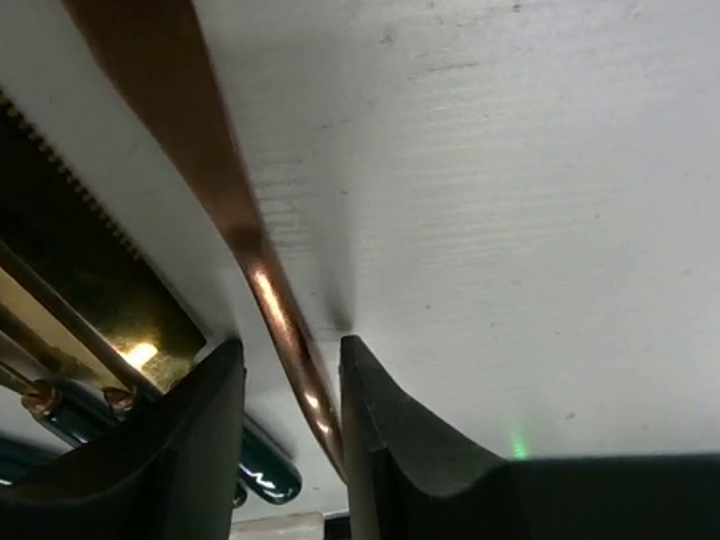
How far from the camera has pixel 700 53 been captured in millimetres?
99

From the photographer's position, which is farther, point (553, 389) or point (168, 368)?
point (553, 389)

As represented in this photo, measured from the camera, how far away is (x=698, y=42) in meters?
0.097

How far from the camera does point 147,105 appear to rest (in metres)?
0.087

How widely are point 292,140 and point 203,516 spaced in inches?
2.34

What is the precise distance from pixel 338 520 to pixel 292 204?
21.7 centimetres

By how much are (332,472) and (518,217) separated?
0.452 ft

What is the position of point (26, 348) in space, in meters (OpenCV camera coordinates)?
(-0.072, 0.017, 0.130)

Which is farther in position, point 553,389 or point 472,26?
point 553,389

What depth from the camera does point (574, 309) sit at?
15.9 cm

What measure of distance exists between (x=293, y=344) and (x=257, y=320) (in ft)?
0.036

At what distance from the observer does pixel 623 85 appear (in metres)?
0.101

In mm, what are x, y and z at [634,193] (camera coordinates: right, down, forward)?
(52, -15, 124)

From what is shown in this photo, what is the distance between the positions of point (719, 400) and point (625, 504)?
232mm

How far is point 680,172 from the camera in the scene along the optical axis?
0.122m

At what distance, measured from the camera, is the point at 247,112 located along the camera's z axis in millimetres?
92

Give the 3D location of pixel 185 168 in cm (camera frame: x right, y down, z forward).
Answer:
(-2.8, -1.6, 9.8)

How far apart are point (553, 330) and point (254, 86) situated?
109 mm

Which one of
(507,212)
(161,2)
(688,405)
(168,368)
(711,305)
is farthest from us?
(688,405)

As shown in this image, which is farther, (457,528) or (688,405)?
(688,405)

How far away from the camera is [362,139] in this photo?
10.0 centimetres

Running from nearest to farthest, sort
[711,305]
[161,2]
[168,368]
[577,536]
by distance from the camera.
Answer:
[577,536]
[161,2]
[168,368]
[711,305]

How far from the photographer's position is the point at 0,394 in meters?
0.145
